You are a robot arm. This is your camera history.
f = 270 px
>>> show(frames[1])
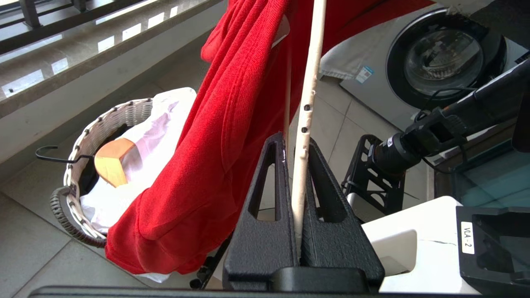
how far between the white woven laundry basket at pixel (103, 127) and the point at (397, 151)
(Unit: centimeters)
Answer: 68
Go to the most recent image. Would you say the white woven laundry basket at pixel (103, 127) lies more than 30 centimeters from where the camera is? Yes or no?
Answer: yes
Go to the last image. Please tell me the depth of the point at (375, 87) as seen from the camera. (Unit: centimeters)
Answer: 157
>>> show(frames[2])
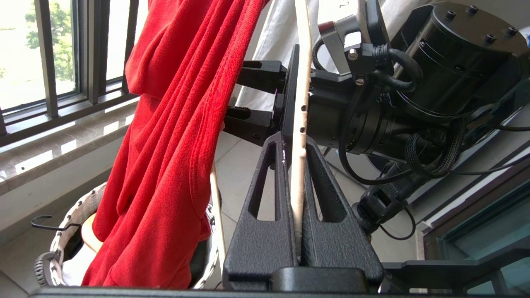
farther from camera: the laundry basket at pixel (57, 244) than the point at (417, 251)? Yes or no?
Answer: no
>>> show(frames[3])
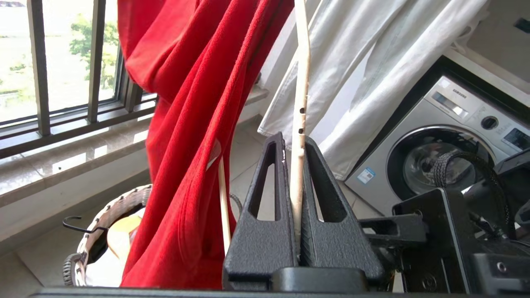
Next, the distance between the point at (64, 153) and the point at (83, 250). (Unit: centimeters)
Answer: 38
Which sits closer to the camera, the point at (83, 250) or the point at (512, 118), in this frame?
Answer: point at (83, 250)
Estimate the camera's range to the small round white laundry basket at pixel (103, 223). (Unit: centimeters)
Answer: 68
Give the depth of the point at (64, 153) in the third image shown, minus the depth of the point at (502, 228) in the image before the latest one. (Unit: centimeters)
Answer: -58
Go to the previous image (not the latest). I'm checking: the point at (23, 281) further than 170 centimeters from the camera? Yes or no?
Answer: no
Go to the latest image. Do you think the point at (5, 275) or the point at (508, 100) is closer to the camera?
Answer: point at (5, 275)
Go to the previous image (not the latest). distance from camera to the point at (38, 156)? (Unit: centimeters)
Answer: 79
